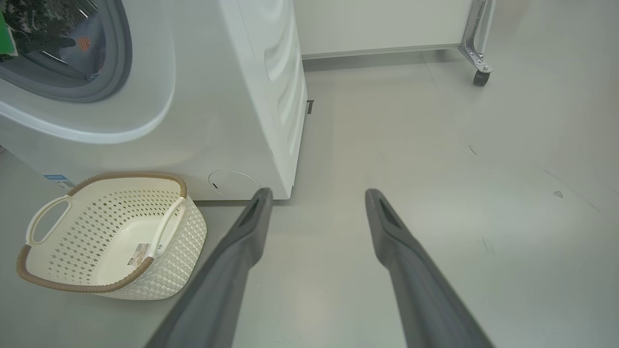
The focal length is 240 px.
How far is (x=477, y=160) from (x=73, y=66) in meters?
0.833

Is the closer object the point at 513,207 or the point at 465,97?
the point at 513,207

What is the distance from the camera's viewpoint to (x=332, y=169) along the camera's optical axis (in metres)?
0.597

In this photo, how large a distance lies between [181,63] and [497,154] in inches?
26.60

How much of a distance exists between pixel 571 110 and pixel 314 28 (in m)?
0.794

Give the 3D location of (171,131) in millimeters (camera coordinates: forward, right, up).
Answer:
(376, -213, 66)

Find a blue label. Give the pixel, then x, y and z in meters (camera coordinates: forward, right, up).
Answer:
(58, 178), at (0.512, -0.549, -0.011)

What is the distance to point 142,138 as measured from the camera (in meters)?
0.391

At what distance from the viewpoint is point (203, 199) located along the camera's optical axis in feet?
1.785

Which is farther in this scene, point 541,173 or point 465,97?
point 465,97

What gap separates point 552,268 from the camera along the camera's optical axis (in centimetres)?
39.0

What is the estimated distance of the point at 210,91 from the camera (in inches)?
12.25

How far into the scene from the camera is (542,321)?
0.345m

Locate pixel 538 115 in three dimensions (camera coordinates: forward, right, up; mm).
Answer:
(630, 634, 156)

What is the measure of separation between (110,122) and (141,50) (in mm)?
169

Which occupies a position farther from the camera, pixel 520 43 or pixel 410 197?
pixel 520 43

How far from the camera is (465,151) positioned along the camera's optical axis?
1.917ft

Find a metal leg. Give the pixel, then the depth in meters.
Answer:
(480, 77), 0.734 meters

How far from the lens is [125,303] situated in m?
0.440
